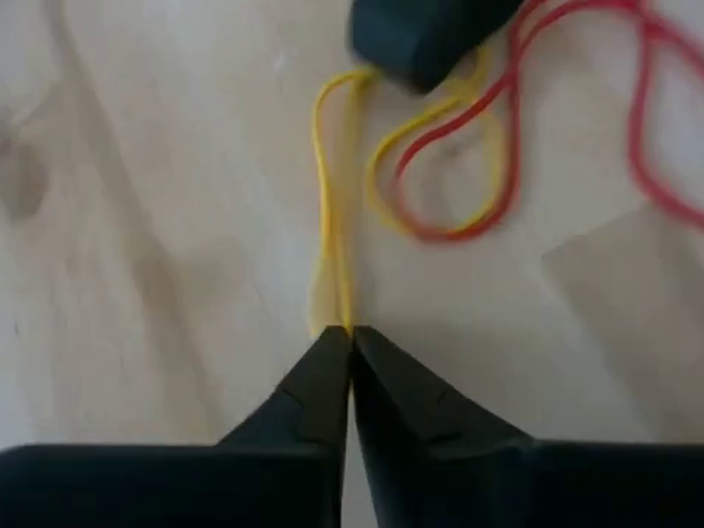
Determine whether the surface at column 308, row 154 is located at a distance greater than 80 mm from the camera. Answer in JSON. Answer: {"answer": true}
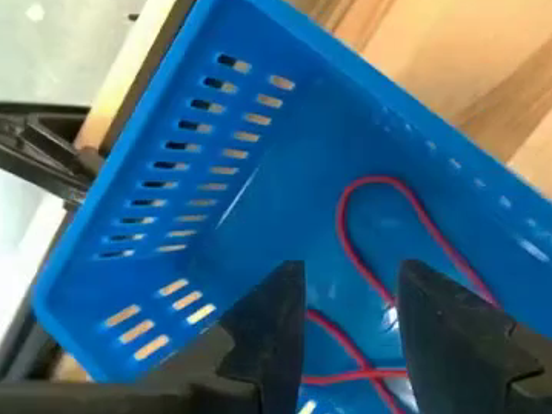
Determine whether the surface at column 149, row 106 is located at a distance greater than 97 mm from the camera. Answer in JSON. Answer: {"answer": true}
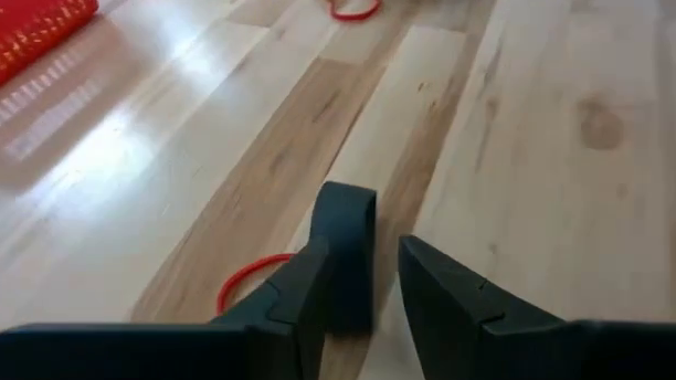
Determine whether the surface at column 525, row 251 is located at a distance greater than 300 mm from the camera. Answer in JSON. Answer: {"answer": false}
